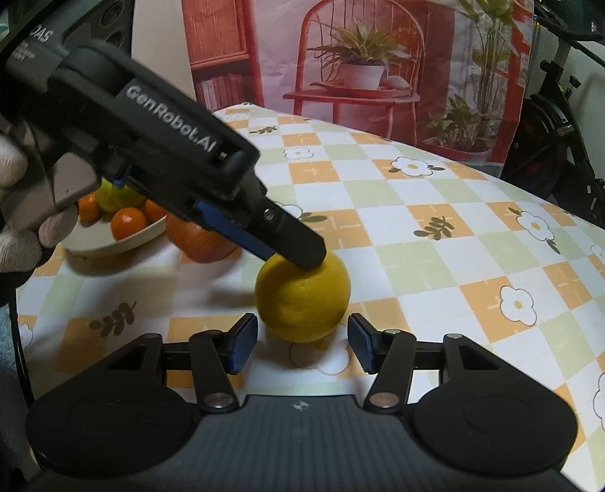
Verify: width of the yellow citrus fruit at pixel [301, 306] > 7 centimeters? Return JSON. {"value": false}
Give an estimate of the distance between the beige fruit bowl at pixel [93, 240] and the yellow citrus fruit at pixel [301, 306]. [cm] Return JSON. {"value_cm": 26.4}
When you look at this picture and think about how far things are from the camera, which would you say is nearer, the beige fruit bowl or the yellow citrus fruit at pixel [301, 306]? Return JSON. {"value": "yellow citrus fruit"}
